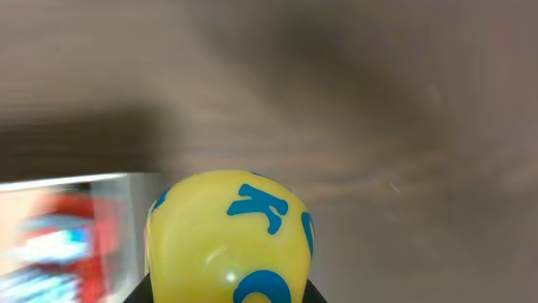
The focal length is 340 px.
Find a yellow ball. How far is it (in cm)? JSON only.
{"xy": [229, 239], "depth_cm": 6.8}
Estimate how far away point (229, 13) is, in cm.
32.0
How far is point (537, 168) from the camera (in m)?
0.30
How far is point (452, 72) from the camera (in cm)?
31.1
